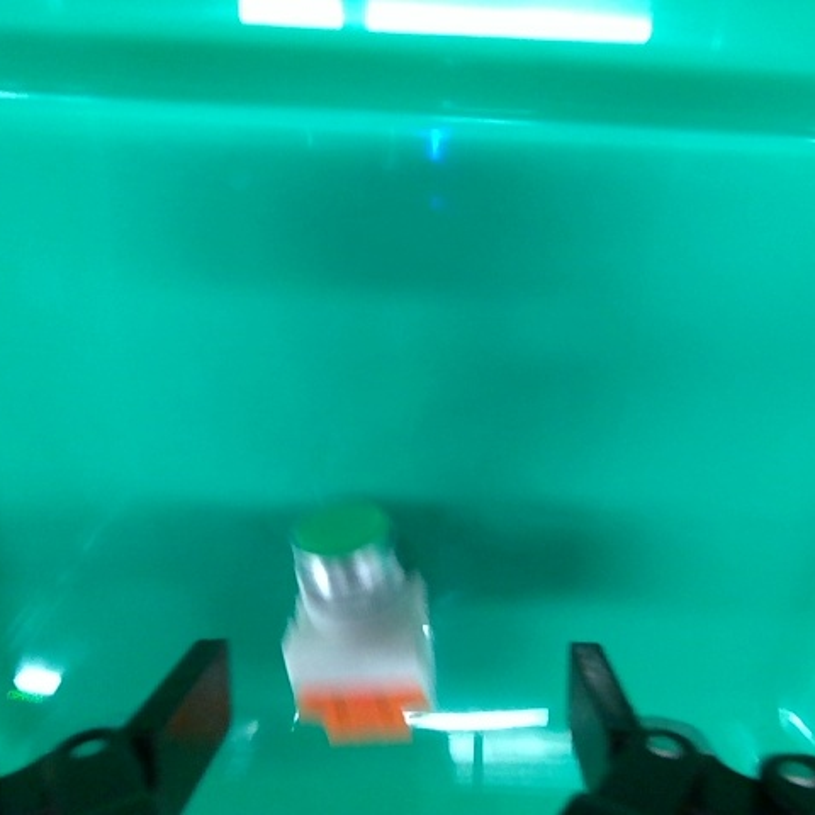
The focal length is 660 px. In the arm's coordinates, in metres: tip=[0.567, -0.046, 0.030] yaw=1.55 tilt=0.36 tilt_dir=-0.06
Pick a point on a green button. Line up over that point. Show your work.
Green button: pixel (340, 530)
Going straight down, the gripper lands at: (405, 610)
Error right in the picture ≈ -0.018 m
Error up in the picture ≈ 0.019 m
Picture right, in the arm's axes = (cos(yaw), sin(yaw)) = (cos(1.55), sin(1.55)) = (0.021, 1.000)
Picture up, in the arm's axes = (-sin(yaw), cos(yaw)) = (-1.000, 0.021)
Move = error right * picture right + error up * picture up = -0.018 * (0.021, 1.000) + 0.019 * (-1.000, 0.021) = (-0.019, -0.018) m
Target = tip + move = (0.567, -0.046) + (-0.019, -0.018) = (0.548, -0.064) m
Distance to move = sqrt((-0.019)^2 + (-0.018)^2) = 0.026 m
Lined up already (within 0.02 m)? 0.026 >= 0.02, so no
